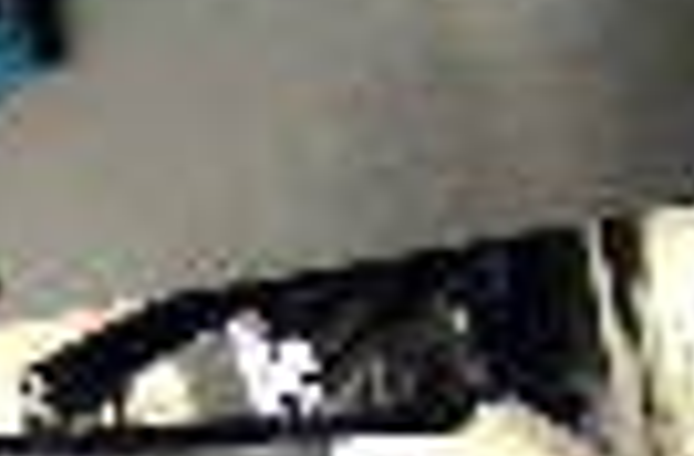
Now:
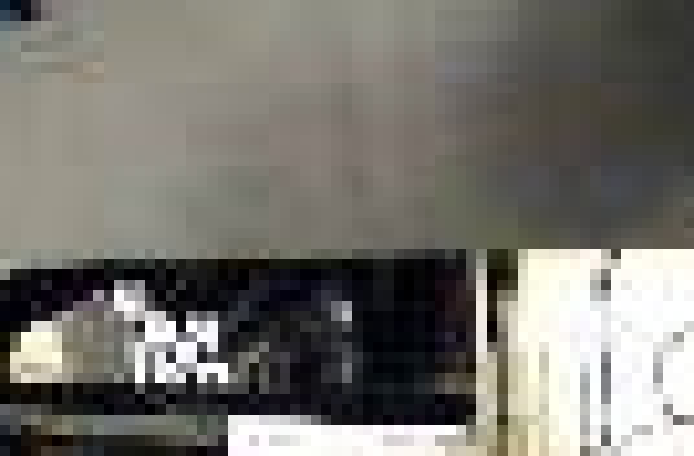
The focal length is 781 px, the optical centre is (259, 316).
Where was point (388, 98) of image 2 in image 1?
[421, 80]
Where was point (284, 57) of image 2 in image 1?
[309, 56]
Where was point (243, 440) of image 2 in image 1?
out of view
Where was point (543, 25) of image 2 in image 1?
out of view
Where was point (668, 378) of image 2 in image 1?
out of view
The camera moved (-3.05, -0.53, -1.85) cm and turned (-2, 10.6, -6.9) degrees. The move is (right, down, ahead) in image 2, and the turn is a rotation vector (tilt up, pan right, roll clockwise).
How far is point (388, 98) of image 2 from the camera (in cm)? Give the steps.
Match in image 1: (421, 80)
Lens distortion: too large to triangulate
Depth ≈ 28.1 cm
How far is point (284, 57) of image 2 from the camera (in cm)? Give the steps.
Match in image 1: (309, 56)
Lens distortion: too large to triangulate
Depth ≈ 29.1 cm
